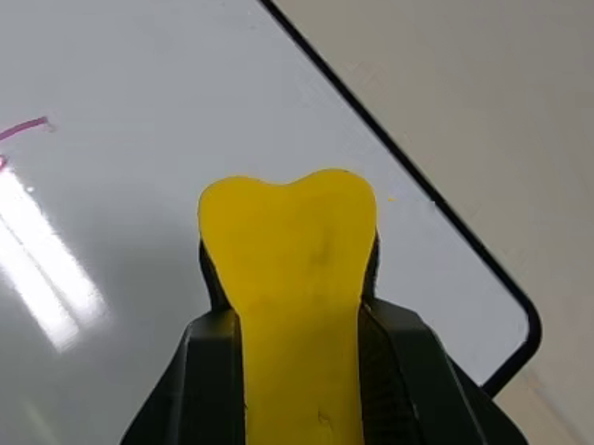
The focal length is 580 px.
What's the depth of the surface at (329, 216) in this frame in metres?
0.104 meters
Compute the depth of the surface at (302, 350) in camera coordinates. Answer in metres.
0.092 meters
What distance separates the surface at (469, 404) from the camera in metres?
0.070 meters
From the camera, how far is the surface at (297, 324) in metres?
0.093 meters
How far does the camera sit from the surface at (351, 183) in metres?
0.109 meters
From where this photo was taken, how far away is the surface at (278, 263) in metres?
0.095 meters
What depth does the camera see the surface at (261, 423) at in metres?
0.086 meters
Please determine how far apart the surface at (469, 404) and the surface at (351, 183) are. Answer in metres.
0.050 meters
